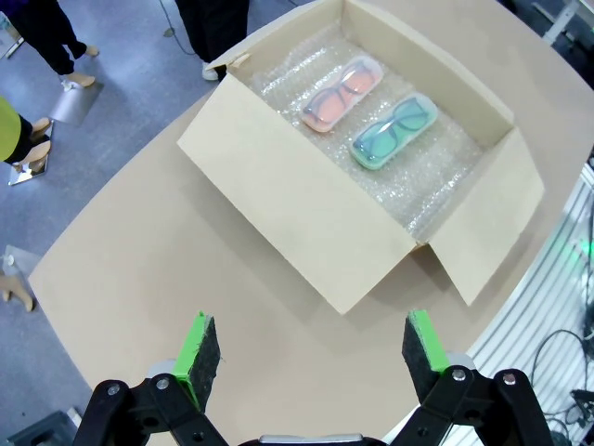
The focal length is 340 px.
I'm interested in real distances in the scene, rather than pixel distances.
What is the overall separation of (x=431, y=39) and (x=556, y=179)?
37.0cm

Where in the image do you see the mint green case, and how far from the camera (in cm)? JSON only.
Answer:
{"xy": [394, 130], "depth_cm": 47.9}

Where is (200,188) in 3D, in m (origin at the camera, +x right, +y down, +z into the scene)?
(-0.148, -0.062, 0.505)

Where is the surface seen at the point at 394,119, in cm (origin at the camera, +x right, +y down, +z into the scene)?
(15.0, -16.6, 48.3)

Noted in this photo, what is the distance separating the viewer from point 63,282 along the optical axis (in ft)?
1.561

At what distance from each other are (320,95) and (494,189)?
11.66 inches

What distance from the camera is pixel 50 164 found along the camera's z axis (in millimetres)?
1525

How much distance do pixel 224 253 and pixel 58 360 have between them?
149.1 centimetres

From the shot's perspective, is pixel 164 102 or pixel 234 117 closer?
pixel 234 117

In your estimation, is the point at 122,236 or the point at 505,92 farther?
the point at 505,92

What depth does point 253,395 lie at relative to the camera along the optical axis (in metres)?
0.436

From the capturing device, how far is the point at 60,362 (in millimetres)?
1286

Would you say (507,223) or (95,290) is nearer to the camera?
(507,223)

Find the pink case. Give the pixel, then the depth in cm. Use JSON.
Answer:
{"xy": [342, 94], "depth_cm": 50.3}

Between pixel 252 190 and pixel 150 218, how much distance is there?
18.8 cm

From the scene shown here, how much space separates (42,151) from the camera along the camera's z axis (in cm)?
149.8

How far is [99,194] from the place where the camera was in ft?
1.664

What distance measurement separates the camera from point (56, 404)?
123.3 centimetres

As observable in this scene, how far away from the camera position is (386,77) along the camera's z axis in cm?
53.4
